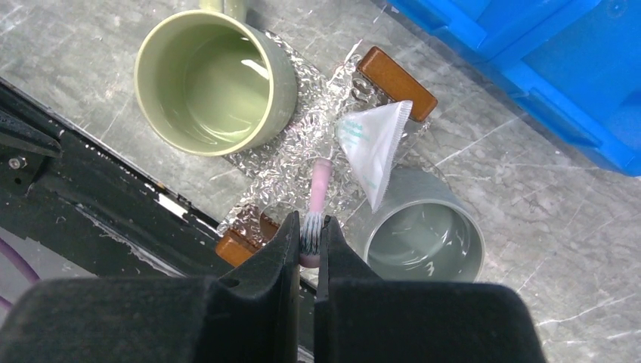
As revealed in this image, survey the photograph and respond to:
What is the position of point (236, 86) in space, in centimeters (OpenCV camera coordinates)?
(-8.0, -8.3, 29.2)

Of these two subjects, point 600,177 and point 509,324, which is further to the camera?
point 600,177

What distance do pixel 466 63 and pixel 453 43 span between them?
0.160 ft

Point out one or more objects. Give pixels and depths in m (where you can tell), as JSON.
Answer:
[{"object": "flat white toothpaste tube", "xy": [376, 147], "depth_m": 0.152}, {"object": "thin pale-pink toothbrush", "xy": [318, 186]}]

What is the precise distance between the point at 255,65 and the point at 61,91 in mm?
183

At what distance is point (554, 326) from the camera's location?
35.5 centimetres

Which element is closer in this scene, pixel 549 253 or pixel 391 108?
pixel 391 108

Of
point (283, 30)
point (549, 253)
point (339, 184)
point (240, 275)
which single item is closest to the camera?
point (240, 275)

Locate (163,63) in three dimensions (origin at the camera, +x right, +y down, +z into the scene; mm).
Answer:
(-114, -82, 229)

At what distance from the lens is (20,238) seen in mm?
329

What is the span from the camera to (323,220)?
0.437 ft

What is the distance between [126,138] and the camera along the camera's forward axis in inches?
12.14

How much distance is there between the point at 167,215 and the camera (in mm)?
326

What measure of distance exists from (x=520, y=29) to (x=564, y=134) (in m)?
0.11

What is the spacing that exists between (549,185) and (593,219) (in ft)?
0.20

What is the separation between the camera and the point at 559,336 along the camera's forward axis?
0.36m

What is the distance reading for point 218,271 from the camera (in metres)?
0.34

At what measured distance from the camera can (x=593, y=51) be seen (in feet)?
0.93
